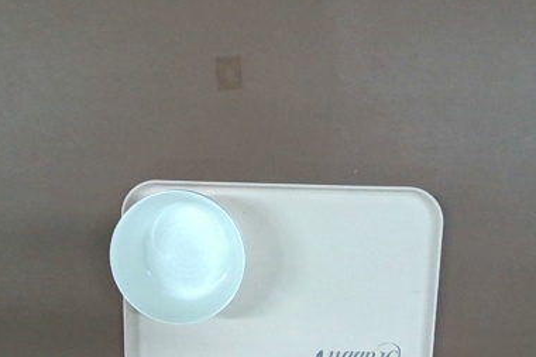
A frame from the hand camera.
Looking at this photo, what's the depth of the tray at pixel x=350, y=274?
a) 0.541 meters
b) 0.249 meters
a
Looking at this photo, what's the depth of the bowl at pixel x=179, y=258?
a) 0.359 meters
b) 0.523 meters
b
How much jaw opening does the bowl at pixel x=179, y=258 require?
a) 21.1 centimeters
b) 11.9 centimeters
b
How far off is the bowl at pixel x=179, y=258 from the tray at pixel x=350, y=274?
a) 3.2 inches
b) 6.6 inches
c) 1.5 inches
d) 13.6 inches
b
